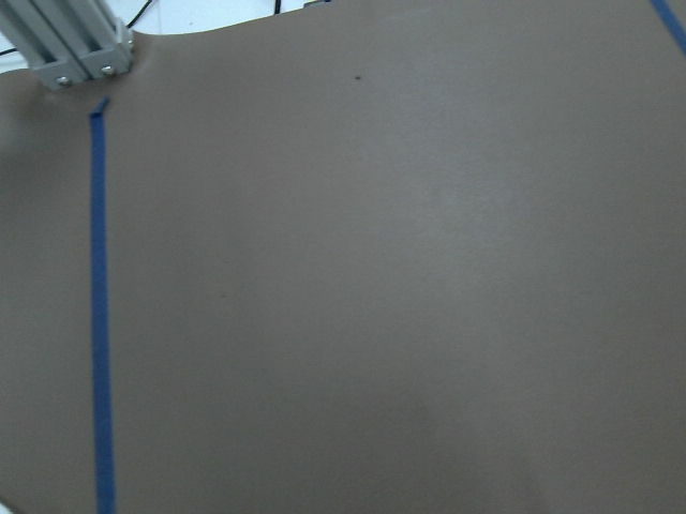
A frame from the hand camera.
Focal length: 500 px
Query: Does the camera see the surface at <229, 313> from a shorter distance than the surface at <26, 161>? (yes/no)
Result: Yes.
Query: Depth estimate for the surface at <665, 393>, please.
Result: 23.9cm.
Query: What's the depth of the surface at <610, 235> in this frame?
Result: 27.6cm.
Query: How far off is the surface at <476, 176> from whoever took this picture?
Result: 30.1cm.
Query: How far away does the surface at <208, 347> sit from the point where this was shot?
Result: 27.6cm.
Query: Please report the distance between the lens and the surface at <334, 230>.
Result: 29.7cm.
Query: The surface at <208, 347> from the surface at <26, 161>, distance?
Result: 20.2cm.
